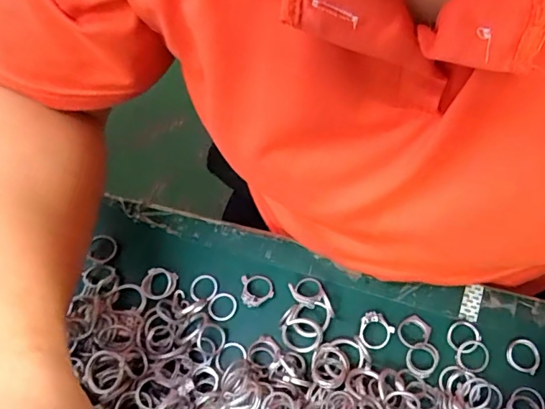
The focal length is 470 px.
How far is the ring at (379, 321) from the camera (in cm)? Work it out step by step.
Edges: (374, 310), (374, 349)
True span ≈ 2.8 cm
Span in the image = 349 - 310 = 39 px
Depth = focal length × true span / span in the image = 470 × 2.8 / 39 = 33.7 cm
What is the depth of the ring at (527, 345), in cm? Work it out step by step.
Edges: (523, 338), (523, 372)
True span ≈ 2.3 cm
Span in the image = 372 - 338 = 34 px
Depth = focal length × true span / span in the image = 470 × 2.3 / 34 = 31.8 cm
